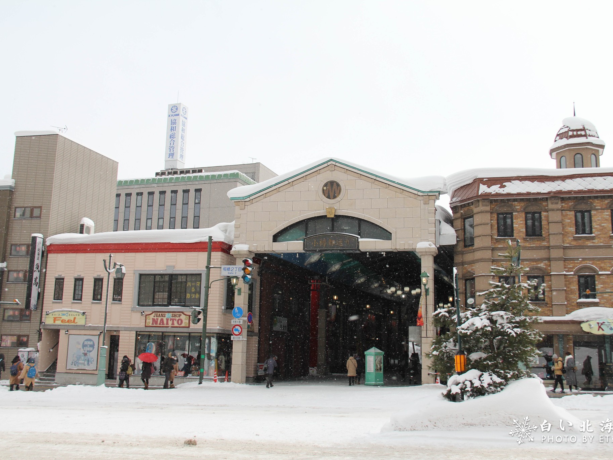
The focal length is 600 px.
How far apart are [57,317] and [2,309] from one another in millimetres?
4667

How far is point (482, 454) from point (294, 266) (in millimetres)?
28499

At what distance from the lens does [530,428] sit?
11.8m

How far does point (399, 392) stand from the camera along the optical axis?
24.4 metres

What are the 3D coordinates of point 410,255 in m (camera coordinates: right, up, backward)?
(6.07, -1.50, -35.07)

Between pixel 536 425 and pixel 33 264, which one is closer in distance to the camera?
pixel 536 425

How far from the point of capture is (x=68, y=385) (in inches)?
975

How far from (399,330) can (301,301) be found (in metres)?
24.3

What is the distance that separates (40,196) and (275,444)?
98.5 feet

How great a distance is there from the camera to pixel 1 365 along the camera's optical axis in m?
26.8

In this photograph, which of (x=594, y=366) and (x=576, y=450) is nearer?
(x=576, y=450)

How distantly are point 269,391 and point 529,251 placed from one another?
1597cm

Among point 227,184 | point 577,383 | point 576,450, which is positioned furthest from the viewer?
point 227,184

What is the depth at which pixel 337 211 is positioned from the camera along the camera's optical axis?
30.4m

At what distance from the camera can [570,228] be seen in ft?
104

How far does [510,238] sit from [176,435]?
970 inches

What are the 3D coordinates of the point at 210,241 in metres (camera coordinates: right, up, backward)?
(-4.66, -0.57, -29.00)

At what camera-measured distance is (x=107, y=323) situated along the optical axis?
32.0 m

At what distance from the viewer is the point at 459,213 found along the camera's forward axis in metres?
33.8

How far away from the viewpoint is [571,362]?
27054 millimetres

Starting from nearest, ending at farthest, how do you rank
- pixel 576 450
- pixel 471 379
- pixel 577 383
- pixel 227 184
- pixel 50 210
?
1. pixel 576 450
2. pixel 471 379
3. pixel 577 383
4. pixel 50 210
5. pixel 227 184

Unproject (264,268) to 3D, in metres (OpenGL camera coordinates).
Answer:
(-2.36, -2.19, -33.87)

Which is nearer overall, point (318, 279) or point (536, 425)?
point (536, 425)
